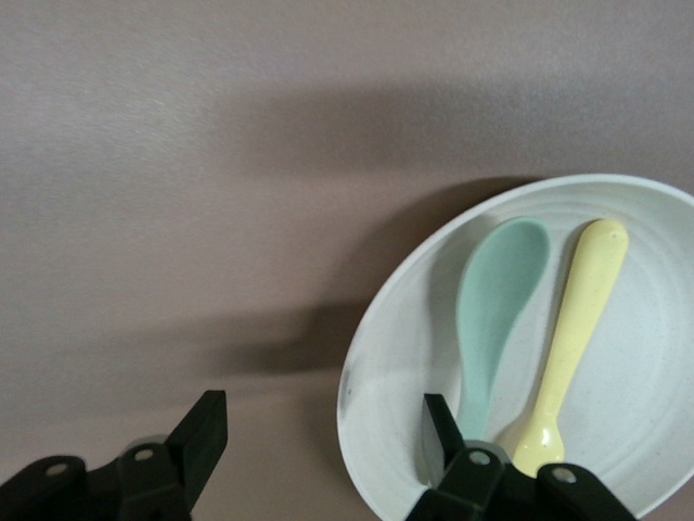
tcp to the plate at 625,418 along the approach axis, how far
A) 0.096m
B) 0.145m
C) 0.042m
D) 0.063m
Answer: D
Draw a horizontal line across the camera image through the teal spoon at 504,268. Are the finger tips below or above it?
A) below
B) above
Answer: A
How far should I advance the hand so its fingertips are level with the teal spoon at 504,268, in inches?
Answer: 0.7in
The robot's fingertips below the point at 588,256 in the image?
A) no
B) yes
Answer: B
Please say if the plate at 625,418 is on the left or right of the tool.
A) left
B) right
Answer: B
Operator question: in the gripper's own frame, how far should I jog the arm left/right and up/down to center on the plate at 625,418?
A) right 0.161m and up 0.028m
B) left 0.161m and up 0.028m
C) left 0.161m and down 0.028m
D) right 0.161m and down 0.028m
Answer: D
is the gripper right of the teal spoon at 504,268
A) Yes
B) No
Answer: B
